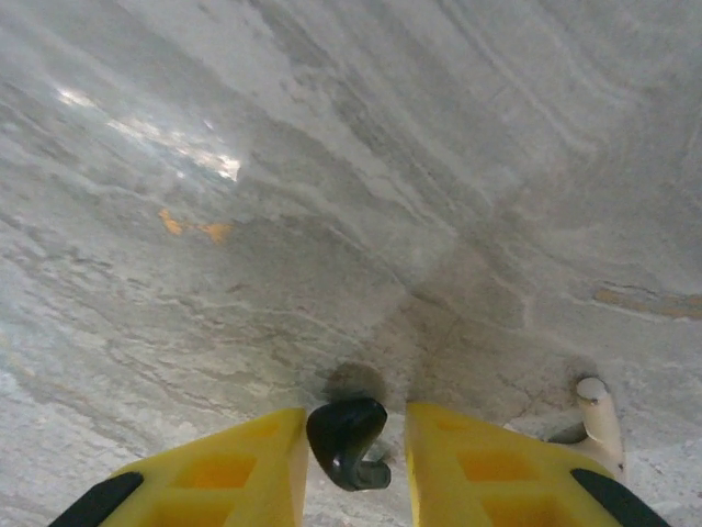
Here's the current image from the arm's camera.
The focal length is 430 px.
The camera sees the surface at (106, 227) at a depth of 72 mm.
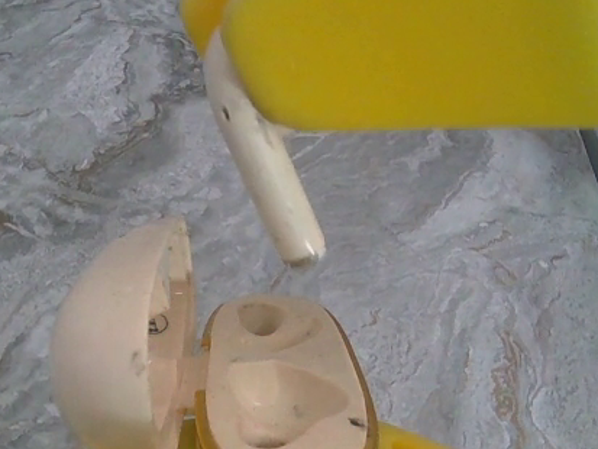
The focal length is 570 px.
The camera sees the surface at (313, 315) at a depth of 83 mm.
